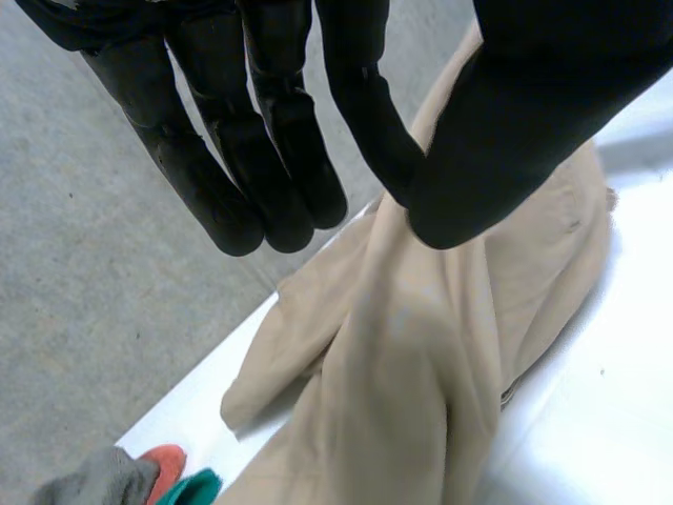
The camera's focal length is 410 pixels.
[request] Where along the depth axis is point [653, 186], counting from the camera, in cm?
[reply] 34.5 centimeters.
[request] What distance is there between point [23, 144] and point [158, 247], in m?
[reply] 0.221 meters.
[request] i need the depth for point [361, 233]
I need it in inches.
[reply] 24.1 inches.
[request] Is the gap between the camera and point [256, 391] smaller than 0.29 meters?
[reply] Nope.
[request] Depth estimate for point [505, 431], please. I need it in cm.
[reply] 24.9 centimeters.
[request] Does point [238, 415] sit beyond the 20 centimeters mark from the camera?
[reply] Yep.
